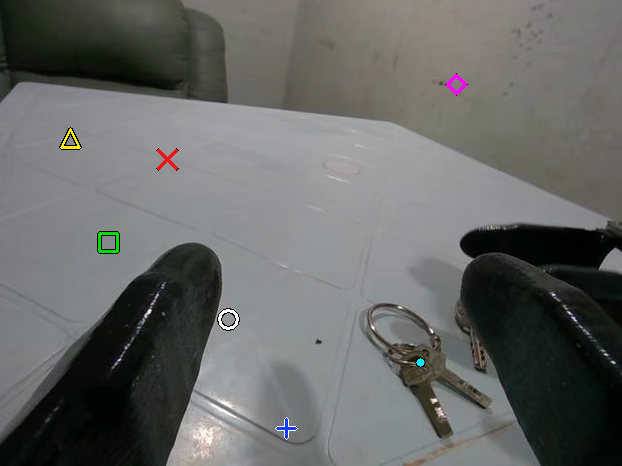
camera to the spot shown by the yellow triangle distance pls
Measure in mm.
426
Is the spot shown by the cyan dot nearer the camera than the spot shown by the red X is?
yes
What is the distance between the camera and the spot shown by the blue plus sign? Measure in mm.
155
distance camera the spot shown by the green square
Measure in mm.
252
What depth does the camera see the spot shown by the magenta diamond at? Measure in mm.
1065
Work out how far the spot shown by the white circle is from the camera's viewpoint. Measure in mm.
207
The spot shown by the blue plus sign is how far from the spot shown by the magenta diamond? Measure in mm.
1097
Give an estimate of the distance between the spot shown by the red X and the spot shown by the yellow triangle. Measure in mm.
110
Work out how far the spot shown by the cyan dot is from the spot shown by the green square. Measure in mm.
203
